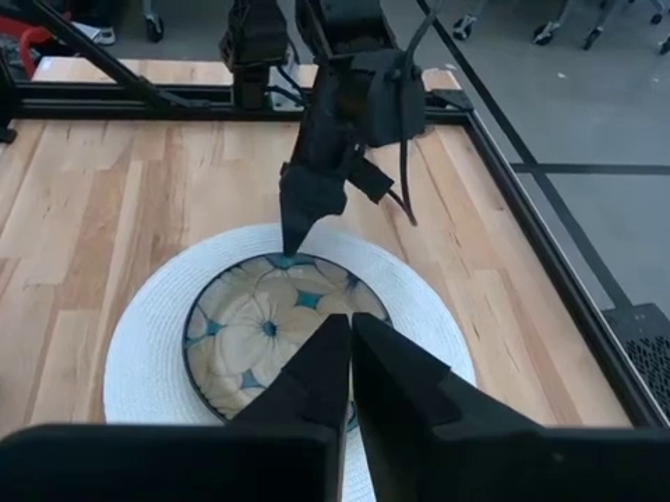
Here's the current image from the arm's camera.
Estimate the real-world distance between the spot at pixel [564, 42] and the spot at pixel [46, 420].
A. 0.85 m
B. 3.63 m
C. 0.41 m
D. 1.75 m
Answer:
B.
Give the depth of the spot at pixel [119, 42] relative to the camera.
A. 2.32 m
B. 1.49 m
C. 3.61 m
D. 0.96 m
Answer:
A.
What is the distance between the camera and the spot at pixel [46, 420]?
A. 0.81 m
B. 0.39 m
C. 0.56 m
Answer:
B.
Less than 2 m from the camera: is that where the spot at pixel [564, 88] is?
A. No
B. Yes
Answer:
A.
